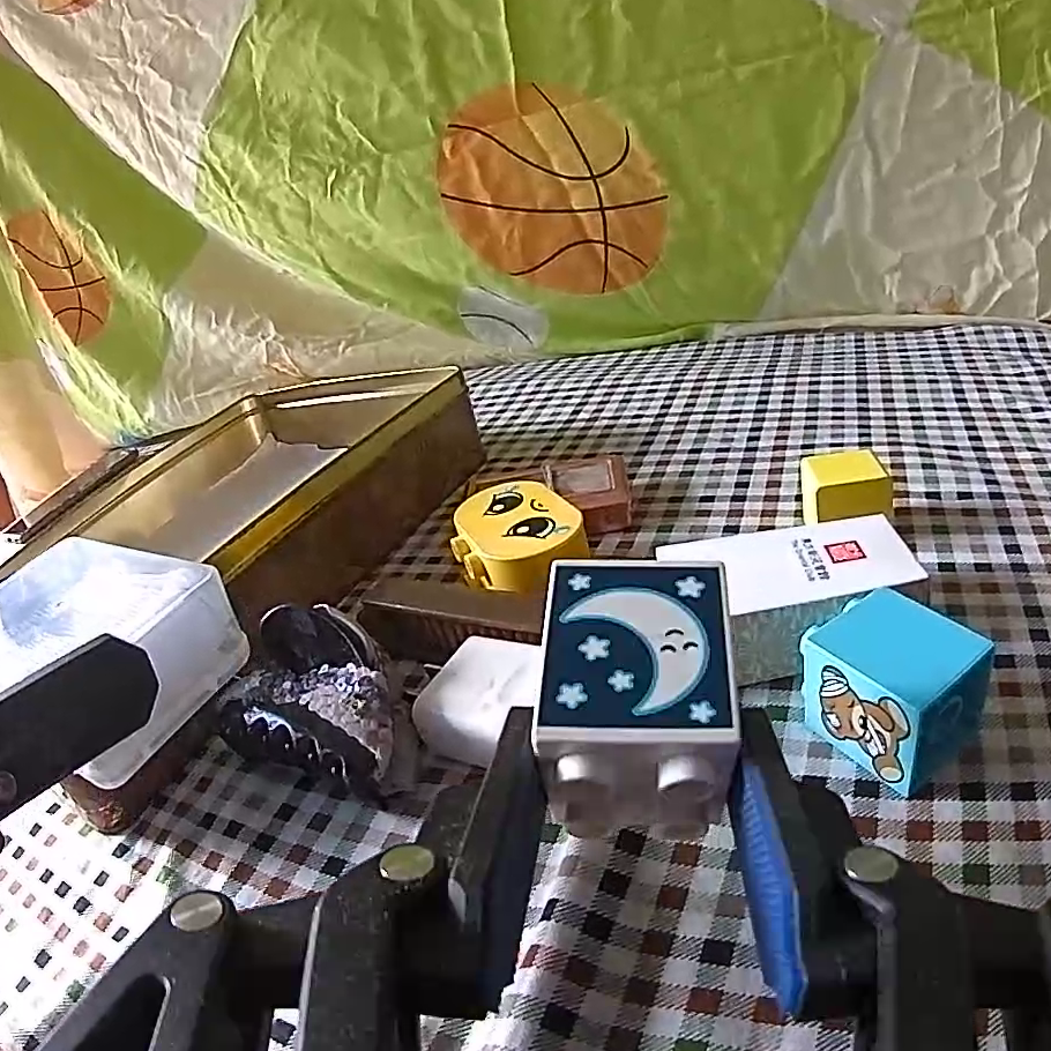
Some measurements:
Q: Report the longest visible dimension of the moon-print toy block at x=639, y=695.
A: 4 cm
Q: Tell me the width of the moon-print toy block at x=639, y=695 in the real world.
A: 3 cm
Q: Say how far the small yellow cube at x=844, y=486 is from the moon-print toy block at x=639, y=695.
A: 16 cm
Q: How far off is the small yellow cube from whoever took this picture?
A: 24 cm
